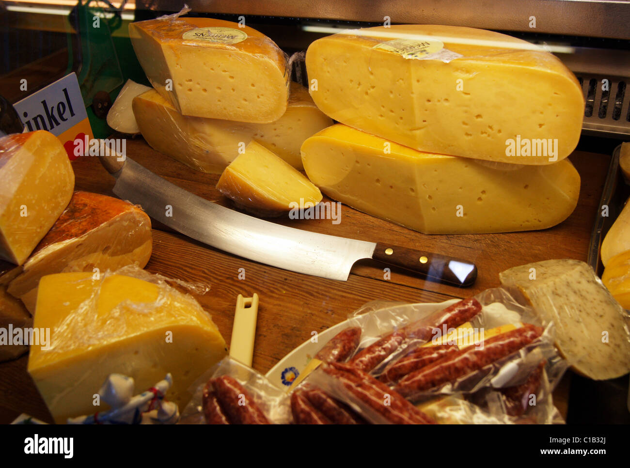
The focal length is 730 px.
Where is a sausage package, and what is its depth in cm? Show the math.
Position in the image: (235, 398)
Edge pixels: (193, 396), (288, 400)
Size in pixels = sqrt((288 - 193)**2 + (400 - 396)**2) = 95 px
True size ~ 8.1 cm
Depth = focal length * true size / size in pixels = 730 * 8.1 / 95 = 62.2 cm
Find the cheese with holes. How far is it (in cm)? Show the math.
Position in the image: (449, 90)
Edge pixels: (306, 64), (582, 115)
Size in pixels = sqrt((582 - 306)**2 + (115 - 64)**2) = 281 px
True size ~ 31.3 cm
Depth = focal length * true size / size in pixels = 730 * 31.3 / 281 = 81.3 cm
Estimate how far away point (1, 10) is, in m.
0.829
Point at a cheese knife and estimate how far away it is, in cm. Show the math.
Position in the image: (271, 235)
Edge pixels: (115, 189), (472, 283)
Size in pixels = sqrt((472 - 115)**2 + (283 - 189)**2) = 369 px
True size ~ 44.4 cm
Depth = focal length * true size / size in pixels = 730 * 44.4 / 369 = 87.8 cm
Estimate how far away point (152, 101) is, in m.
1.001
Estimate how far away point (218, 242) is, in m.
0.881
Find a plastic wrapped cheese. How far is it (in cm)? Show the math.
Position in the image: (438, 184)
Edge pixels: (304, 163), (574, 207)
Size in pixels = sqrt((574 - 304)**2 + (207 - 163)**2) = 274 px
True size ~ 32.7 cm
Depth = focal length * true size / size in pixels = 730 * 32.7 / 274 = 87.1 cm
